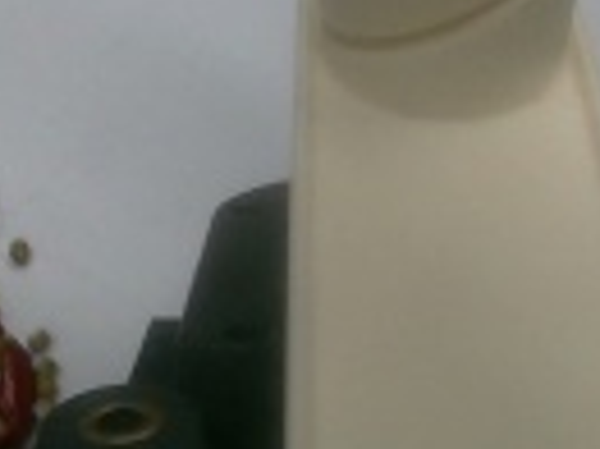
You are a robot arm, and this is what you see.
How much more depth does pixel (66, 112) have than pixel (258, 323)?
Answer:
17.2 cm
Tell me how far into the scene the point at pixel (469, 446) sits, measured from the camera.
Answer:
7.4 cm
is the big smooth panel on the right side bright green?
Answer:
no, it's cream or beige
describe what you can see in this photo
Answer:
a large, smooth cream-coloured object fills most of the right side, with a rounded part at the top. to its left are dark grey parts, including a round one with a brassy hole, probably part of the gripper. a few small brownish bits and a shiny red thing sit near the left edge against a pale background.
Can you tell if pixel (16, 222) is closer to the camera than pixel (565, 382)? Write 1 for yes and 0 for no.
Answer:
0
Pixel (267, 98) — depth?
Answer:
26.8 cm
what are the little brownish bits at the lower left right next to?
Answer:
a shiny red object
